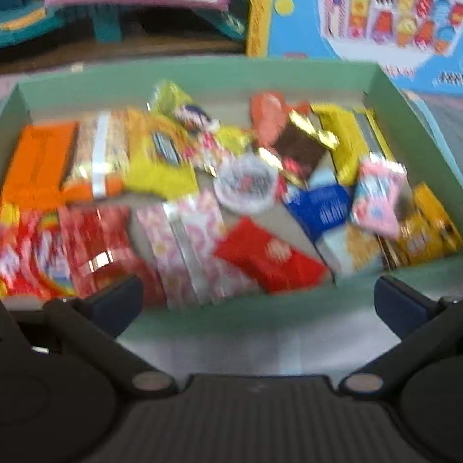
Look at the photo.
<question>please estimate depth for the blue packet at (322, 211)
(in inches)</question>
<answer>Measured from the camera, the blue packet at (322, 211) is 10.9 in away.</answer>
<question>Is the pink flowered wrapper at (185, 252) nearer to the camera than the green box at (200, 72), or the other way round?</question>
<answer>Looking at the green box at (200, 72) and the pink flowered wrapper at (185, 252), the camera sits closer to the pink flowered wrapper.</answer>
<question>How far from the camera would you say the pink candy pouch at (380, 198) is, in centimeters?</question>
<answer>Relative to the camera, the pink candy pouch at (380, 198) sits at a depth of 27.2 cm.</answer>
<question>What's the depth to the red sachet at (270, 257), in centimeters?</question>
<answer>From the lens, the red sachet at (270, 257) is about 24.0 cm away.</answer>
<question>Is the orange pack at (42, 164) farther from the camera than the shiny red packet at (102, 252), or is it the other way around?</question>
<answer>Of the orange pack at (42, 164) and the shiny red packet at (102, 252), the one farther from the camera is the orange pack.</answer>
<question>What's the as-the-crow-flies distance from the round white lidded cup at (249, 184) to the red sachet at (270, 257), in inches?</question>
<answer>The segment joining the round white lidded cup at (249, 184) and the red sachet at (270, 257) has a length of 2.3 in.</answer>
